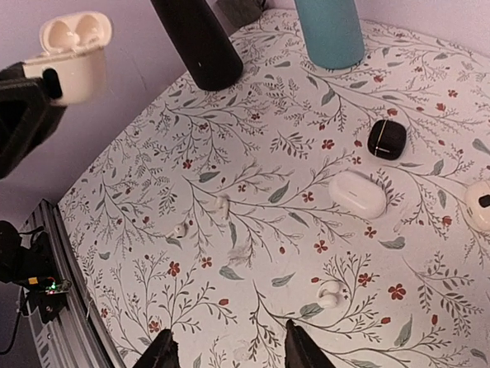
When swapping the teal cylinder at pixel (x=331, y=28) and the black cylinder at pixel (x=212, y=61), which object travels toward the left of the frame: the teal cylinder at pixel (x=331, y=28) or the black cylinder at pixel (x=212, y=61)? the teal cylinder
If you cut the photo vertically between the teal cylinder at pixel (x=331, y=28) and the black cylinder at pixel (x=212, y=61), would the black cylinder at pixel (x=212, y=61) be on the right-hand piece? no
